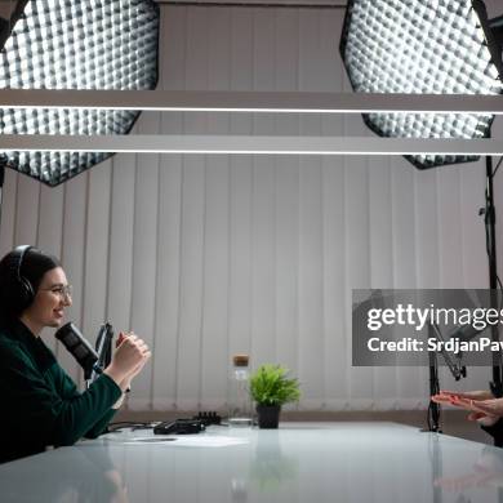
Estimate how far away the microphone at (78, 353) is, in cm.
202.3
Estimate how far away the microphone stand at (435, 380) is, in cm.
231.1
